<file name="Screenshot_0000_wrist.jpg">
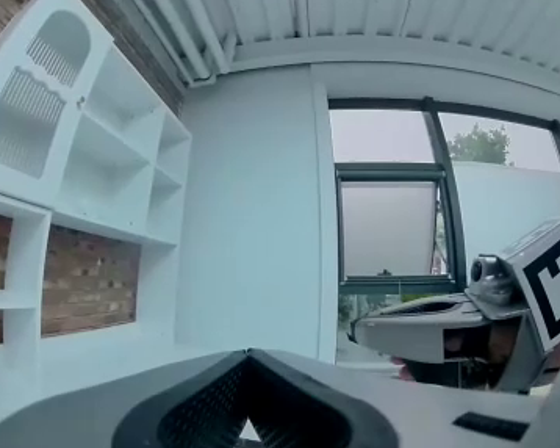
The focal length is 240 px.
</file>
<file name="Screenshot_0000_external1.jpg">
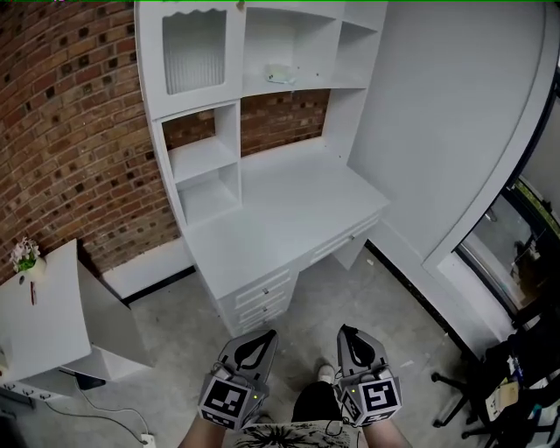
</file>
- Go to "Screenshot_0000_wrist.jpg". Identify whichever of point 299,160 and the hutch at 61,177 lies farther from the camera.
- point 299,160
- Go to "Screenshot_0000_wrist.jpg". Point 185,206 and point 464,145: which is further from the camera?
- point 464,145
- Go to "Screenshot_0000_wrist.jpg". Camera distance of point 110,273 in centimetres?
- 102 centimeters
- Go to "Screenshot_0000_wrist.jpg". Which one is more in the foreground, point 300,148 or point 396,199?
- point 300,148
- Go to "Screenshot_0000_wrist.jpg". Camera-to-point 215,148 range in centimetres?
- 157 centimeters
